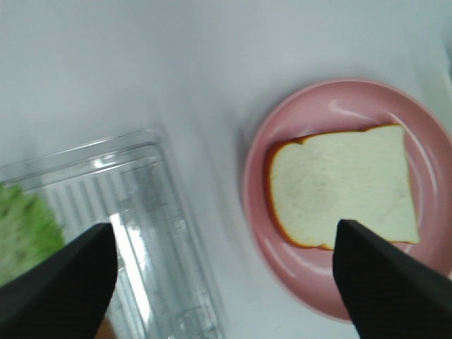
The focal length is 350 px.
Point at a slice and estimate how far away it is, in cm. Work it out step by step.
Pixel: (328, 178)
Edge pixels: (269, 202), (408, 182)
Size in the image = √((408 − 269)² + (202 − 182)²) = 140 px
Actual size ≈ 12.3 cm
Depth = focal length × actual size ÷ size in the image = 350 × 12.3 ÷ 140 = 30.8 cm
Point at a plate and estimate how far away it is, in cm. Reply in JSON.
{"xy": [341, 104], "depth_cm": 31.8}
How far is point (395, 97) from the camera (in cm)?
30.9
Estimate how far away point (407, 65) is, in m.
0.345
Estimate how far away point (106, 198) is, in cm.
29.1
